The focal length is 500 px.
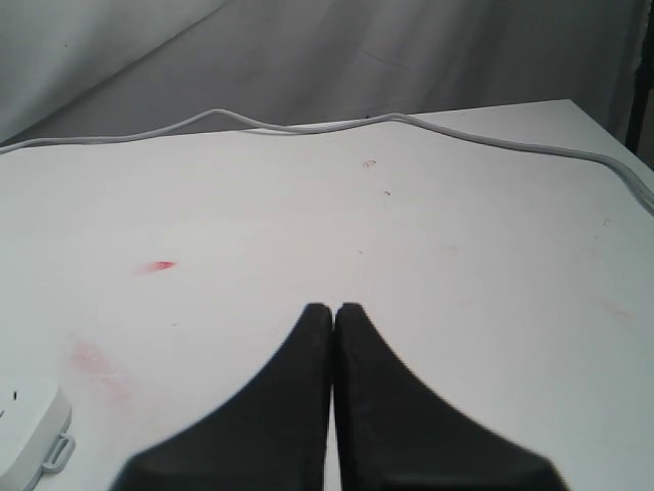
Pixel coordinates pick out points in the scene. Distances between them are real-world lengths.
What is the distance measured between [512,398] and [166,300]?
263 mm

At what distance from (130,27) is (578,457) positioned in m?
0.85

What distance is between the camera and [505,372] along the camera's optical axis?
321 mm

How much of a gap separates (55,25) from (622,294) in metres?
0.87

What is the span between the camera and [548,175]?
51.4 cm

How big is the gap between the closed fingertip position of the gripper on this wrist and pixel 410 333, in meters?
0.24

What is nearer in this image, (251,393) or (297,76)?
(251,393)

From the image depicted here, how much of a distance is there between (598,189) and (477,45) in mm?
495

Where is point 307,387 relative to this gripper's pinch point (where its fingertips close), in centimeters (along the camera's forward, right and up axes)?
(-4.1, -0.5, 0.8)

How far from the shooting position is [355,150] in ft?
1.96

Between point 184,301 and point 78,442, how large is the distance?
0.407ft

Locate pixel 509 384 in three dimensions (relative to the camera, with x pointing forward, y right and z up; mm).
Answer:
(314, 113, -99)

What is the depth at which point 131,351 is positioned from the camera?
0.36 meters

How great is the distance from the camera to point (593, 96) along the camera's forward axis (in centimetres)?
94.3

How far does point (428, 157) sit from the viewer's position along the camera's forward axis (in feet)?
1.86

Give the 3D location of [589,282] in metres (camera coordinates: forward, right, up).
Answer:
(0.381, 0.197, -0.044)

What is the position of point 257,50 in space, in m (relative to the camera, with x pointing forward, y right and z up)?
(0.881, -0.120, 0.302)

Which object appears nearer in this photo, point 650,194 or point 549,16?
point 650,194

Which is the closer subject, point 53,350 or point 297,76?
point 53,350

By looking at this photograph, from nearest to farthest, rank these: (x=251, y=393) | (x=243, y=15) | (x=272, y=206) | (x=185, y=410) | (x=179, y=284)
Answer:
(x=251, y=393)
(x=185, y=410)
(x=179, y=284)
(x=272, y=206)
(x=243, y=15)

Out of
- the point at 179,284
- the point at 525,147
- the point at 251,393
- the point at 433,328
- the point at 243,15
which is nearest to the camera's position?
the point at 251,393

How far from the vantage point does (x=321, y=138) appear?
631 millimetres

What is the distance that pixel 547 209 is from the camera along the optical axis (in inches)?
18.30

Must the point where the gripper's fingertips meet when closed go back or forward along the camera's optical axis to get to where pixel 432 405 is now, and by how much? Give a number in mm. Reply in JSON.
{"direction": "back", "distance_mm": 49}

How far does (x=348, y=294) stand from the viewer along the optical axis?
0.39 meters

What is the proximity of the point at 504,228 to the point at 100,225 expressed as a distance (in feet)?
1.26

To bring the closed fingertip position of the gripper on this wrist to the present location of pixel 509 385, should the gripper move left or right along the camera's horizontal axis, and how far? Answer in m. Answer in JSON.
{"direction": "right", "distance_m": 0.112}
